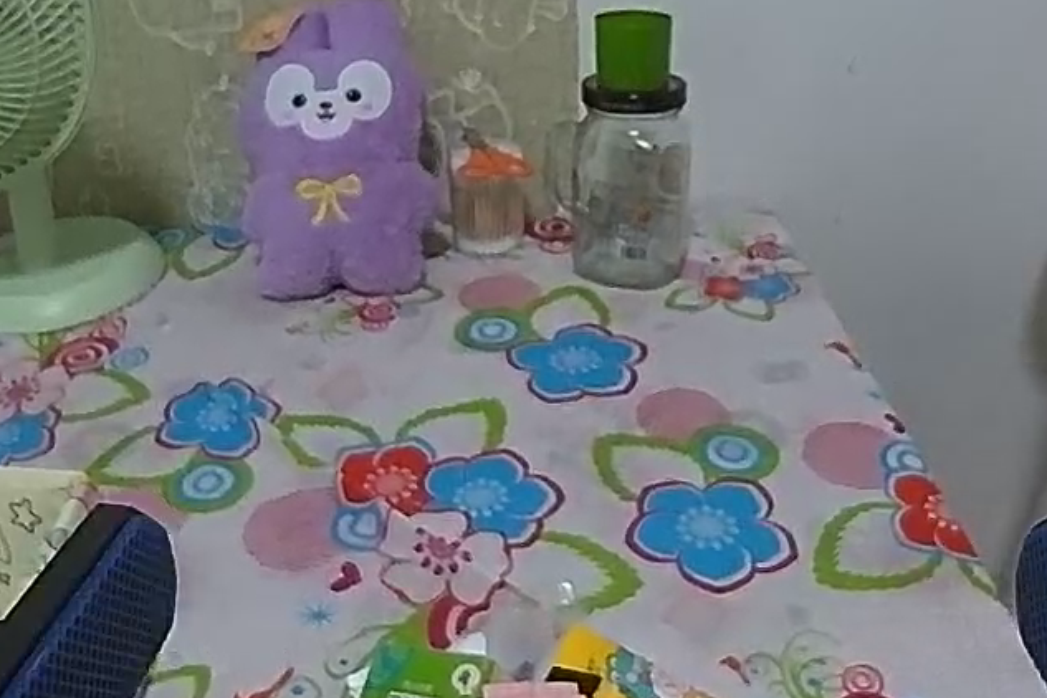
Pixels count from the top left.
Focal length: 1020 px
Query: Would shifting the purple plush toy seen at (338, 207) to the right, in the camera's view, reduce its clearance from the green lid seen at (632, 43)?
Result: Yes.
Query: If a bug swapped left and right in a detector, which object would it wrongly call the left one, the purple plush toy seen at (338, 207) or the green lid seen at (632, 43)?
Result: The green lid.
